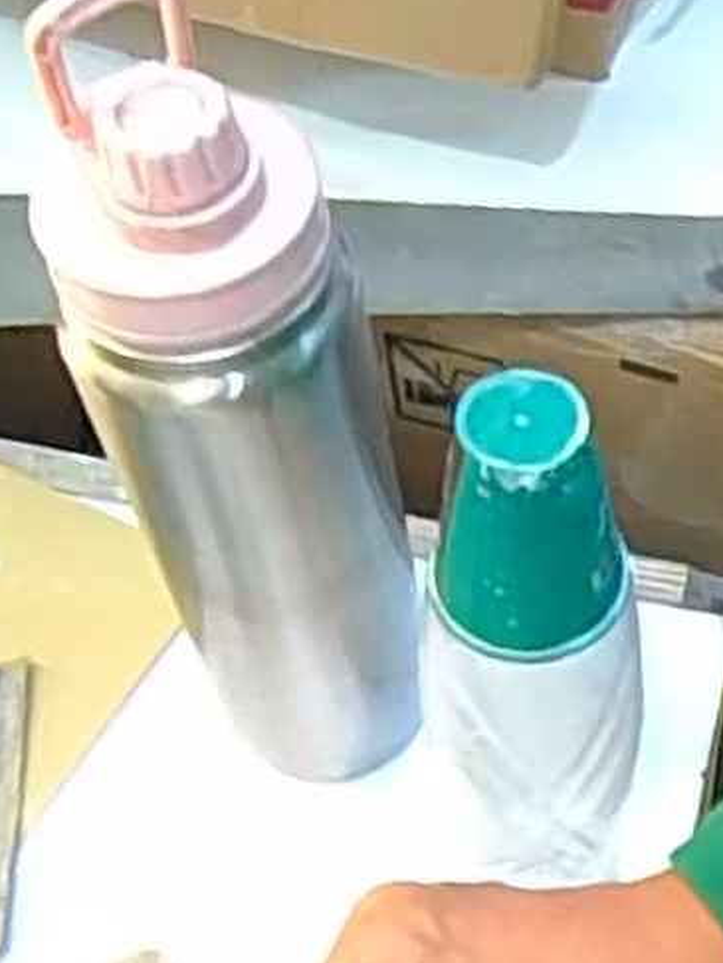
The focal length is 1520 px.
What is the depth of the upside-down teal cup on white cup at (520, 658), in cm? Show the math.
Edge pixels: (536, 370), (533, 882)
Actual size ≈ 14.4 cm
Size in the image = √((536 − 533)² + (882 − 370)²) = 512 px
Distance = focal length × actual size ÷ size in the image = 1520 × 14.4 ÷ 512 = 42.8 cm
